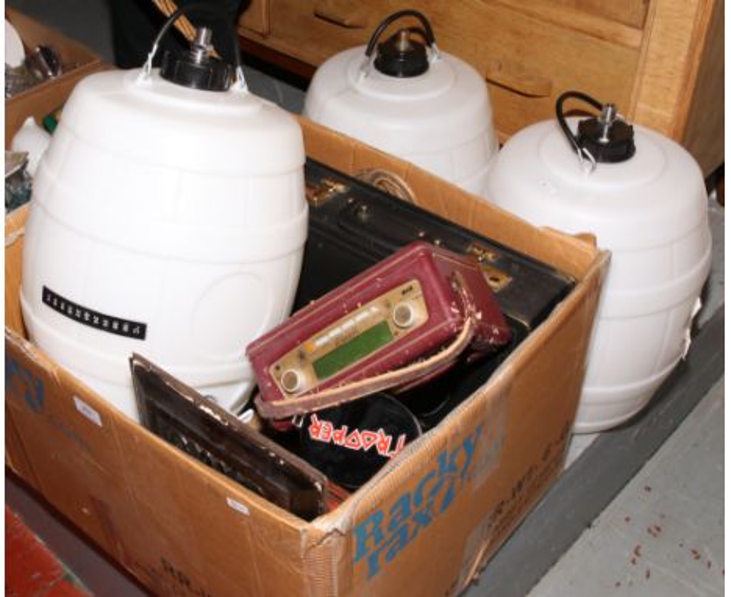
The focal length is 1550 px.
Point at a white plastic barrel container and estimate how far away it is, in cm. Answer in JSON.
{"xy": [164, 228], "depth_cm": 167.7}
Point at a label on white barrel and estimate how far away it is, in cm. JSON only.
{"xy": [94, 316], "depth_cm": 173.9}
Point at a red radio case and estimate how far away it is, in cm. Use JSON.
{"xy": [378, 324], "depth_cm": 172.8}
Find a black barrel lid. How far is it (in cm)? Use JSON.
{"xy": [197, 66], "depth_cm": 173.7}
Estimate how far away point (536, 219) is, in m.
1.997
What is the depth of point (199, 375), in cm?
178.5
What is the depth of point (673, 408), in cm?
234.1
